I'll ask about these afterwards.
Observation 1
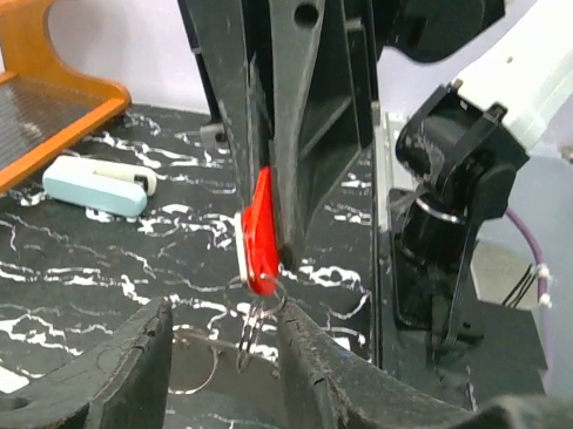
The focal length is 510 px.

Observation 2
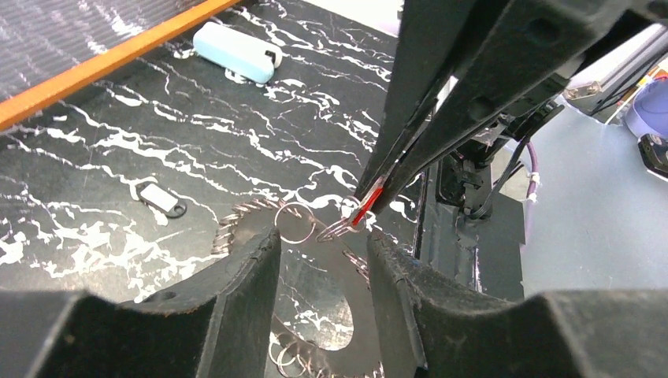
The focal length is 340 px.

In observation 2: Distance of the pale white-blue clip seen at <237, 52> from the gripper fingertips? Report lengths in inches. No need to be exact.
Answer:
About 14 inches
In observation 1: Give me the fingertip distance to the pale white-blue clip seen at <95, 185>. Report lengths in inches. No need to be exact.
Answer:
About 14 inches
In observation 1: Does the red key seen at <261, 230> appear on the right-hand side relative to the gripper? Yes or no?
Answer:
Yes
